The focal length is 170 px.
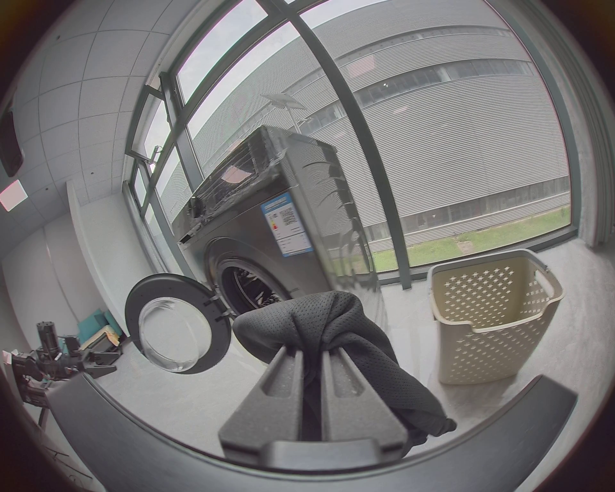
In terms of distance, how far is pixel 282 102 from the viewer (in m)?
0.861

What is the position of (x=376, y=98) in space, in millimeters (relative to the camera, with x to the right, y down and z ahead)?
(380, -821, 694)

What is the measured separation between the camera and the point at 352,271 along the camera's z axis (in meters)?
0.409

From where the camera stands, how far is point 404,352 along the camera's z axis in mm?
562

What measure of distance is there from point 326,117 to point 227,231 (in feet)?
2.878

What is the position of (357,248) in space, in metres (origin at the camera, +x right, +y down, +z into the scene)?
(0.147, 0.008, 0.481)

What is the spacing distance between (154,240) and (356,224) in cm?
422.0

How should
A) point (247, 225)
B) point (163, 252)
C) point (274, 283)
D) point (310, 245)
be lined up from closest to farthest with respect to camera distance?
point (310, 245) → point (247, 225) → point (274, 283) → point (163, 252)

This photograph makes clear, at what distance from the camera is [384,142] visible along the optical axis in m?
0.787

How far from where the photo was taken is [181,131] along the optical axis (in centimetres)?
127.9

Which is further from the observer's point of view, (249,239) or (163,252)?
(163,252)

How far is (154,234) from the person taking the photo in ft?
8.925

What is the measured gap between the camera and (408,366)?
0.495m

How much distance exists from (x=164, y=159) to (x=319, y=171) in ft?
8.296

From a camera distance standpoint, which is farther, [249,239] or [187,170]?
[187,170]

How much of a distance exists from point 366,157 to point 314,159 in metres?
0.503

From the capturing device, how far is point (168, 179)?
5.900 feet

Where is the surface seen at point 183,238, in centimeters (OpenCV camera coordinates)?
(-45.0, -2.6, 51.4)

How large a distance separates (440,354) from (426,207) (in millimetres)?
783

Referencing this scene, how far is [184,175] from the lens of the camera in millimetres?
1552

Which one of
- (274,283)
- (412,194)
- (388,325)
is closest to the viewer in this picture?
(274,283)

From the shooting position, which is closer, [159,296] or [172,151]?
[159,296]

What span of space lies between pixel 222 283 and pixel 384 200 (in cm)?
80.7
